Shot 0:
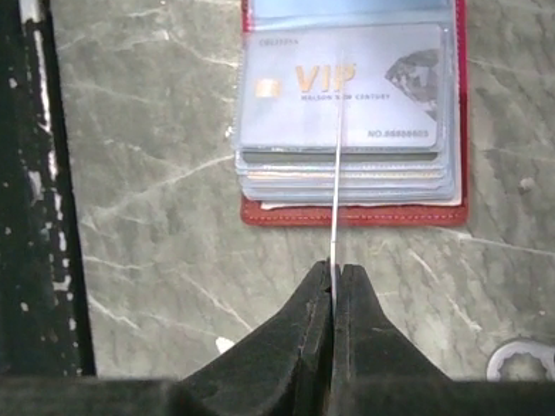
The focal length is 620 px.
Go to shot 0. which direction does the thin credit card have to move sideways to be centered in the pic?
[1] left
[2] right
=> 1
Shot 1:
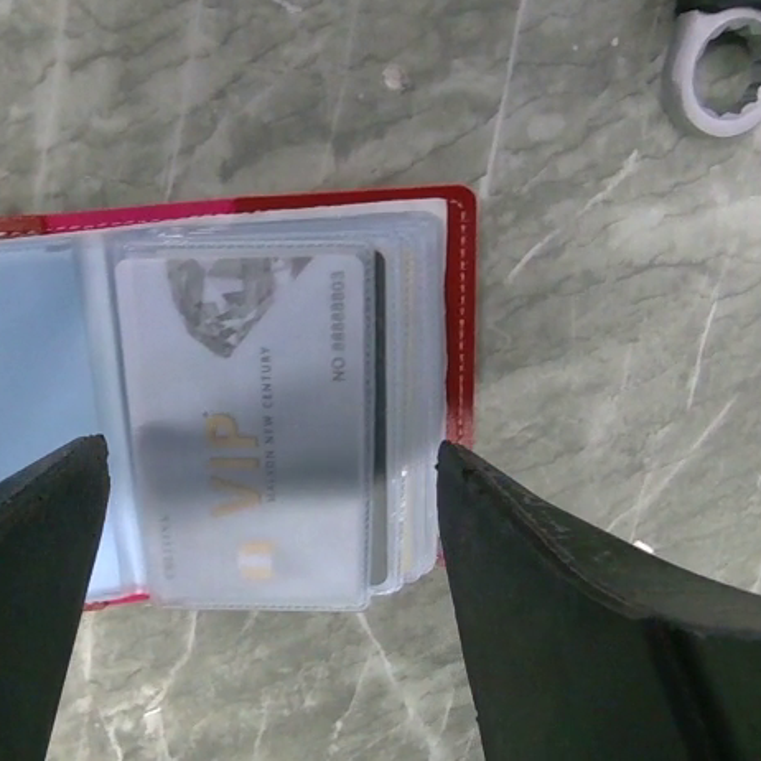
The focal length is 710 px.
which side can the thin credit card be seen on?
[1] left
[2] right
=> 1
